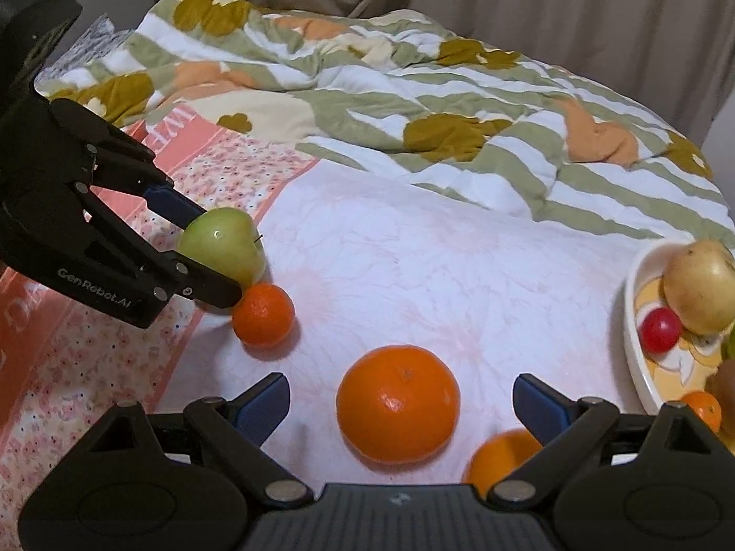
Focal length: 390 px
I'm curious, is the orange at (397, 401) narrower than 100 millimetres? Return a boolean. true
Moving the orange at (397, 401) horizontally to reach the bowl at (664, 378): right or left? right
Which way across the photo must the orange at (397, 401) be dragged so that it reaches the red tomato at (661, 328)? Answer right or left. right
